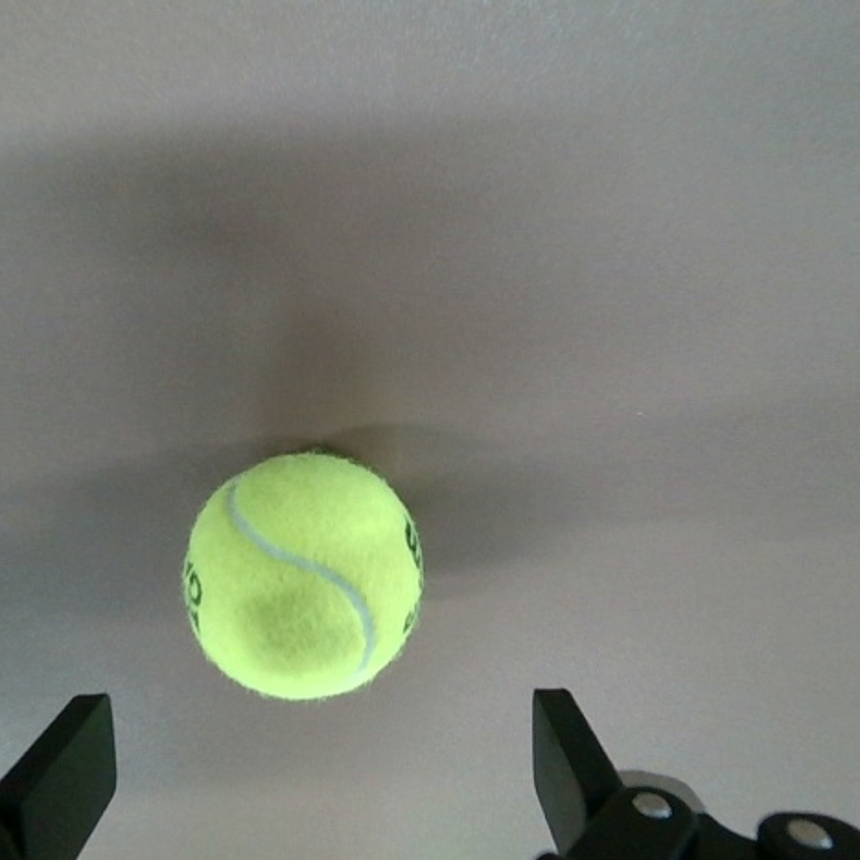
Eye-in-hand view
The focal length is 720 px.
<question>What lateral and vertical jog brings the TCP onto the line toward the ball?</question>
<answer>0.5 cm left, 2.6 cm up.</answer>
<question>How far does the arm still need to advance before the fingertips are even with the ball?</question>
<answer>1.5 cm.</answer>
